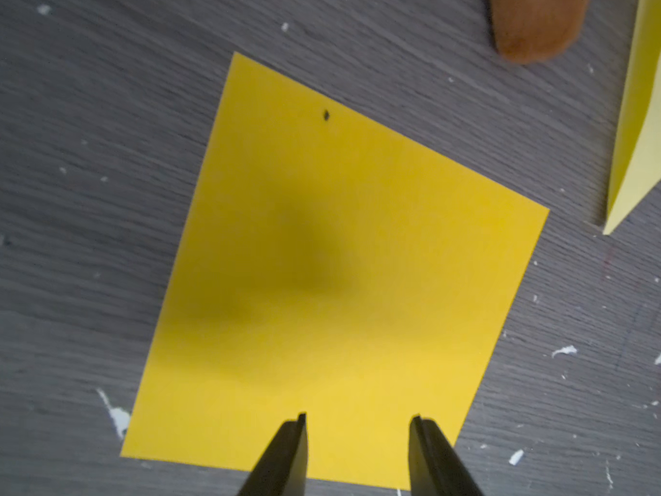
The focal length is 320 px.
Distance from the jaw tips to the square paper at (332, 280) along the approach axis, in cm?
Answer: 5.0 centimeters forward.
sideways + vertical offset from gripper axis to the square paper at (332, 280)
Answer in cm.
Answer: 0.8 centimeters left; 2.1 centimeters up.
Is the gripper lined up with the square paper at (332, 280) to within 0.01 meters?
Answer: No
